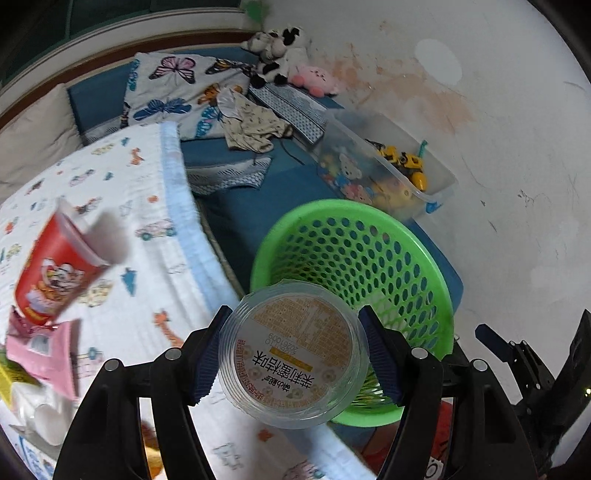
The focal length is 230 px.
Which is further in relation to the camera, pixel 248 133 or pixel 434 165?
pixel 248 133

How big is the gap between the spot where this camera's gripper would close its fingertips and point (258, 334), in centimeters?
3.9

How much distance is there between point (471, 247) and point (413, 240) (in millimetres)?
591

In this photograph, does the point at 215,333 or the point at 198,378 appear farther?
the point at 215,333

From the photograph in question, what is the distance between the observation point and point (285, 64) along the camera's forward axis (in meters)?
0.792

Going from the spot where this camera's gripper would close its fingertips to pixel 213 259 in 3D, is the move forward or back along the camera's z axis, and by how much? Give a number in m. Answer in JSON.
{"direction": "forward", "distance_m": 0.087}

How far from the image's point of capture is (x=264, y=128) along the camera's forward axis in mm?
829

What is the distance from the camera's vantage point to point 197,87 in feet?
2.396

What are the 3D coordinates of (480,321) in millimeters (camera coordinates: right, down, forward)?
(767, 292, 673)

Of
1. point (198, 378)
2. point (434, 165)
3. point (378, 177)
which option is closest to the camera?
point (198, 378)

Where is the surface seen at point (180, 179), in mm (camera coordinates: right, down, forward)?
(-153, -96, 265)

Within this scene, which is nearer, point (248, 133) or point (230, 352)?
point (230, 352)

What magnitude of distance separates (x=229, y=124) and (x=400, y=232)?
0.801 metres

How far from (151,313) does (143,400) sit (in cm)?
8.4

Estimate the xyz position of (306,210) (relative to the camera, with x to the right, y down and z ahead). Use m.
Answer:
(0.013, -0.047, 0.261)

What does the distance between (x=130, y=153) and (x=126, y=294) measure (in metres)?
0.249

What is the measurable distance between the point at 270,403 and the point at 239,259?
50.1 cm

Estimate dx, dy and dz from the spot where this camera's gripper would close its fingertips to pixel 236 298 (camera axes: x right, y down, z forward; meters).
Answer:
(-0.053, 0.009, 0.071)

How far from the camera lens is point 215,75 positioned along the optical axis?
74.7 centimetres

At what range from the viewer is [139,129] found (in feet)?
1.028

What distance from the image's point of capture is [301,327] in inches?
3.87

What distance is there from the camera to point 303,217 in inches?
10.24

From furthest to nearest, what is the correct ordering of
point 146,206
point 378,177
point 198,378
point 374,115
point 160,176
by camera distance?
1. point 374,115
2. point 378,177
3. point 160,176
4. point 146,206
5. point 198,378

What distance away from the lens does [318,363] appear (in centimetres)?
9.2

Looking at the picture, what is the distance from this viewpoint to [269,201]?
0.686 metres

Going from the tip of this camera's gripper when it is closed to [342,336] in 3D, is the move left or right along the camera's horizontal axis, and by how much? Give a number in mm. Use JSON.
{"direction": "right", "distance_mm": 22}

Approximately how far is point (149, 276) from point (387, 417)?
10.57 inches
